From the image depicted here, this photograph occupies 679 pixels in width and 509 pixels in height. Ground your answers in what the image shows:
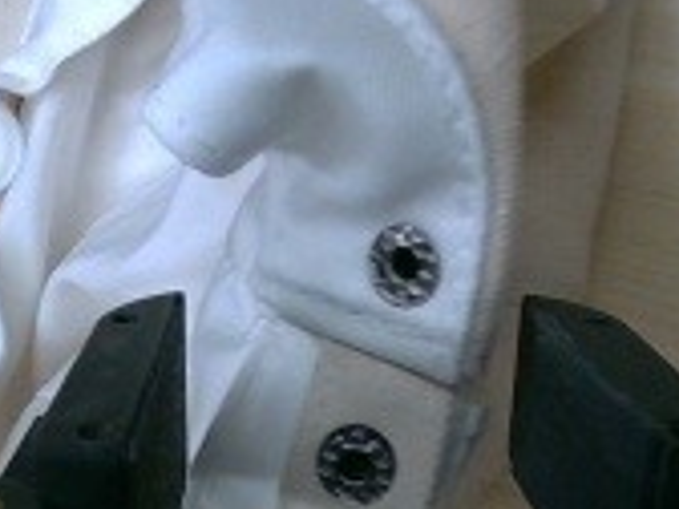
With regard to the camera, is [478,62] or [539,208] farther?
[539,208]

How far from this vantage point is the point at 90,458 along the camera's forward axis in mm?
69

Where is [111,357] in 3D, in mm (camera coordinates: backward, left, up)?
(-86, 23, -10)

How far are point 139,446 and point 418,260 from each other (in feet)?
0.13

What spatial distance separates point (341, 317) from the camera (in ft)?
0.35

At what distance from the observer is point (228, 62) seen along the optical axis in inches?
3.61

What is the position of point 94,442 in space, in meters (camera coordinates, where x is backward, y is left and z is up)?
(-0.070, 0.020, -0.015)

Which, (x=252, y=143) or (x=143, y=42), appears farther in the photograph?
(x=143, y=42)

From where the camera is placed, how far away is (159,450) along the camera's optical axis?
0.08 meters

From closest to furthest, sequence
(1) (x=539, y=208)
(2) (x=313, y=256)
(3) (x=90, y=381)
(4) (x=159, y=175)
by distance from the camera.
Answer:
1. (3) (x=90, y=381)
2. (2) (x=313, y=256)
3. (1) (x=539, y=208)
4. (4) (x=159, y=175)

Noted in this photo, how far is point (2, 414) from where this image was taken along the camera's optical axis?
19.8cm

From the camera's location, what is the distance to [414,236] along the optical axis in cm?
9.9

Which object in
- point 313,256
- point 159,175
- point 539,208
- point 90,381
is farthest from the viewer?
point 159,175

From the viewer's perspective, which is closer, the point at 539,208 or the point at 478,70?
the point at 478,70

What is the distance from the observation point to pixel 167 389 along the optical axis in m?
0.09

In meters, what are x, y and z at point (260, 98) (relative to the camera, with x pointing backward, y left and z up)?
(-0.092, 0.008, 0.016)

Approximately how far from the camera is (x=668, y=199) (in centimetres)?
16.9

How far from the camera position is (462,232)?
0.313 feet

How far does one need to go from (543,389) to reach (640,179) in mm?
90

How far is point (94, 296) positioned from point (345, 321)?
0.359ft

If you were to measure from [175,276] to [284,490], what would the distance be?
9.4 centimetres

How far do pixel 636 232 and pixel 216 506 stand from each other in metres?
0.11
